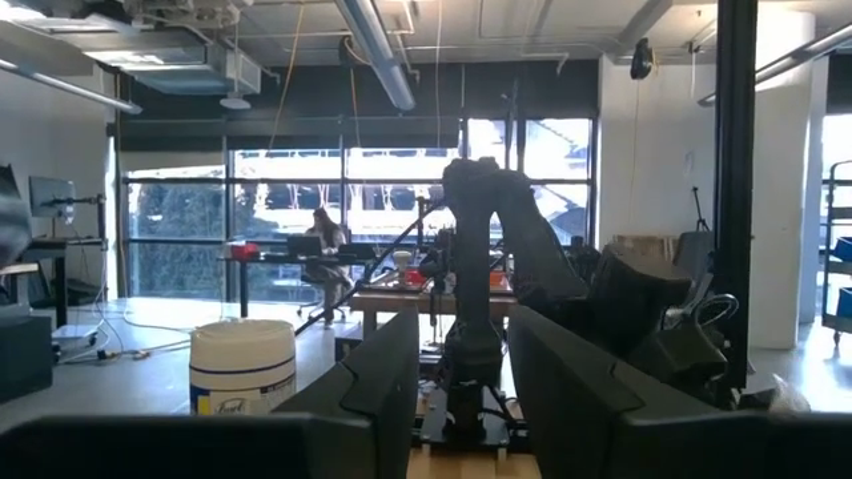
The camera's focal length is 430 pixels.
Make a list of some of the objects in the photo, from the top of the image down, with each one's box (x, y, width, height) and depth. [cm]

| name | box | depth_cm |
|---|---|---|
| black computer monitor | [29, 176, 47, 46] | 339.1 |
| black laptop | [286, 234, 36, 23] | 407.0 |
| black standing desk | [20, 238, 84, 92] | 332.3 |
| red container | [230, 243, 28, 18] | 413.6 |
| red container | [405, 269, 21, 17] | 217.1 |
| wooden workbench | [349, 290, 168, 48] | 195.5 |

